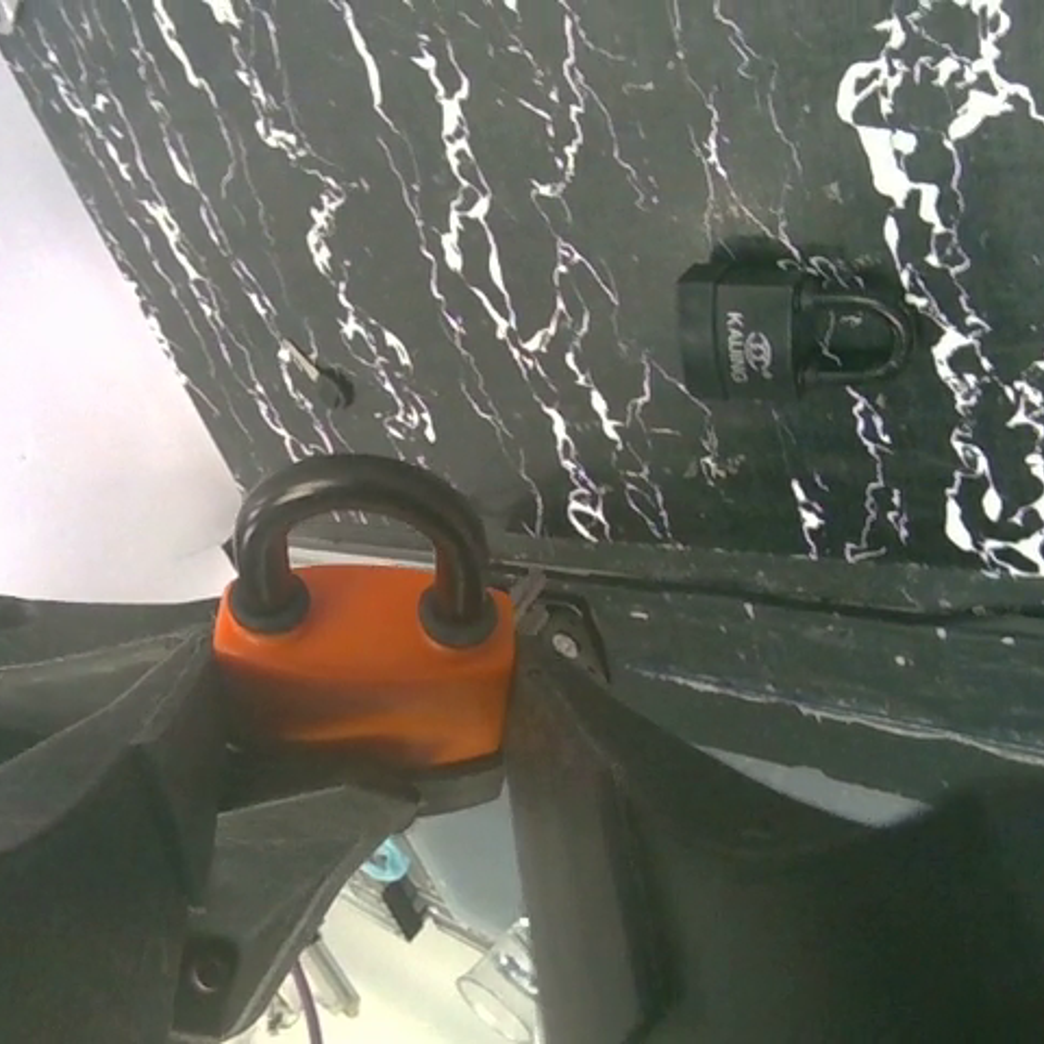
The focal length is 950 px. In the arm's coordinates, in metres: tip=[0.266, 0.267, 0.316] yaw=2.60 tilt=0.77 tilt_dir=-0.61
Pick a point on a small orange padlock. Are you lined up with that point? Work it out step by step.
Small orange padlock: at (362, 664)
Spot straight below the gripper: (999, 88)
Error right in the picture ~ 0.013 m (measured parallel to the ground, though from here the point appears left of the landing spot)
Error up in the picture ~ 0.015 m (measured parallel to the ground, though from here the point appears below the landing spot)
Picture right, in the arm's axes = (cos(yaw), sin(yaw)) = (cos(2.60), sin(2.60)) = (-0.857, 0.516)
Picture up, in the arm's axes = (-sin(yaw), cos(yaw)) = (-0.516, -0.857)
Move = error right * picture right + error up * picture up = 0.013 * (-0.857, 0.516) + 0.015 * (-0.516, -0.857) = (-0.019, -0.006) m
Goal = tip + move = (0.266, 0.267) + (-0.019, -0.006) = (0.247, 0.261) m
Distance to move = sqrt((-0.019)**2 + (-0.006)**2) = 0.01992 m
Lined up (within 0.02 m)? 0.01992 < 0.02, so yes
